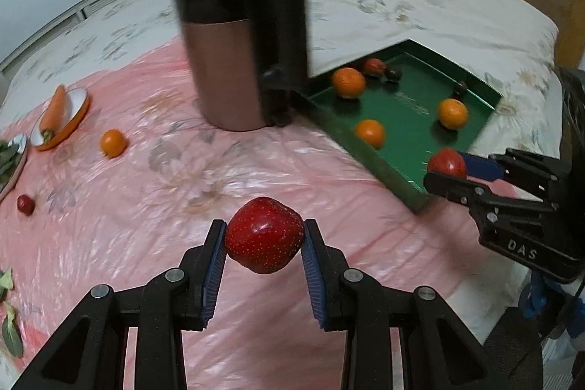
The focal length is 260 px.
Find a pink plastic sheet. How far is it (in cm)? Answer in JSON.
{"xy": [119, 221], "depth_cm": 25.9}
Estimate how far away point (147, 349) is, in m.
0.04
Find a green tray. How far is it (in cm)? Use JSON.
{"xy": [406, 107], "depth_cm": 31.5}
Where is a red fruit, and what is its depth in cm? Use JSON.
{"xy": [266, 232], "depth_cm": 9.9}
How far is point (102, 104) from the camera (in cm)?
40.8
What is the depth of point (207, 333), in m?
0.17
